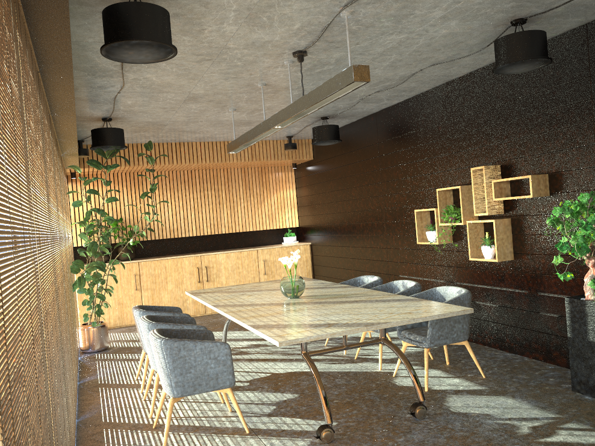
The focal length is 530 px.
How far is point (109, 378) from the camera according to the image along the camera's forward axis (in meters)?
6.79

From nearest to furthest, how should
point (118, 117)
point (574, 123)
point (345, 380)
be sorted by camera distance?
point (574, 123) < point (345, 380) < point (118, 117)

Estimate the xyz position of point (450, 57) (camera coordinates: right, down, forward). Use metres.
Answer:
(1.71, -1.86, 6.00)

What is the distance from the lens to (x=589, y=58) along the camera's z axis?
204 inches

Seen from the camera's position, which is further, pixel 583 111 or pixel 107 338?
pixel 107 338

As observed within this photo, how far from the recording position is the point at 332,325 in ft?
14.5

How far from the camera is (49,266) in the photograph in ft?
11.2

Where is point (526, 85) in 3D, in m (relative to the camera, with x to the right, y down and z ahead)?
(2.53, -1.53, 5.93)

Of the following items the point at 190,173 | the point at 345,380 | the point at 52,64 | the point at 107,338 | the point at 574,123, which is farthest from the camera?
the point at 190,173

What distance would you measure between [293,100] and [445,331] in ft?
12.5

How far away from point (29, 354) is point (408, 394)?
13.6 ft

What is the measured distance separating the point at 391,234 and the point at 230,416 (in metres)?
4.56

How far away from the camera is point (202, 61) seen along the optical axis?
5376mm

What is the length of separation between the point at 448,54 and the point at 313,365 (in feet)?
12.0

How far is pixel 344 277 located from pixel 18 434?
916 centimetres

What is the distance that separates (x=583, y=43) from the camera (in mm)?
5231

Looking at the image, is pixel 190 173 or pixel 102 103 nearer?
pixel 102 103

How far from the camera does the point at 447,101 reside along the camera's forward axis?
718 centimetres

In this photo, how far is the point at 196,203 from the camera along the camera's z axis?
1156cm

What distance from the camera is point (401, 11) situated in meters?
4.49

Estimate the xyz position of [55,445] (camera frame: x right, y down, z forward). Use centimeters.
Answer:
(-121, 111, 267)

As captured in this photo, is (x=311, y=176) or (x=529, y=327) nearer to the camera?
(x=529, y=327)

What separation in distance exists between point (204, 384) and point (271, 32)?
312cm
